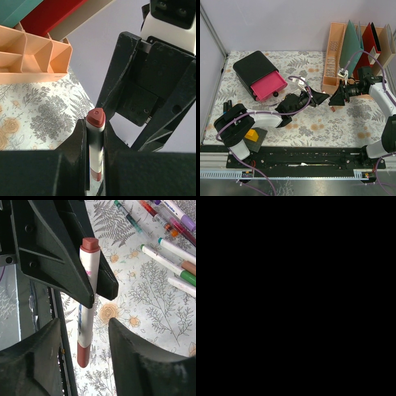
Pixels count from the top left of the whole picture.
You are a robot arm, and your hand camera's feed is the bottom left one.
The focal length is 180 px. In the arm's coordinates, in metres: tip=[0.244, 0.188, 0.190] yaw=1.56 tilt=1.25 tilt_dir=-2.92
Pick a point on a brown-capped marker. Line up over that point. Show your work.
Brown-capped marker: at (87, 322)
Where the gripper would land: (83, 321)
Offset right in the picture ≈ 0.009 m
Offset up in the picture ≈ -0.003 m
Picture right, in the arm's axes = (cos(yaw), sin(yaw)) = (cos(1.56), sin(1.56)) = (0.011, 1.000)
Picture up, in the arm's axes = (-sin(yaw), cos(yaw)) = (-1.000, 0.011)
Move = offset right × picture right + offset up × picture up = 0.009 × (0.011, 1.000) + (-0.003) × (-1.000, 0.011) = (0.003, 0.009) m
Target = tip + move = (0.244, 0.188) + (0.003, 0.009) = (0.247, 0.197) m
Length of the move = √(0.003² + 0.009²) = 0.009 m
Lined up already (within 0.02 m)? 0.009 < 0.02, so yes
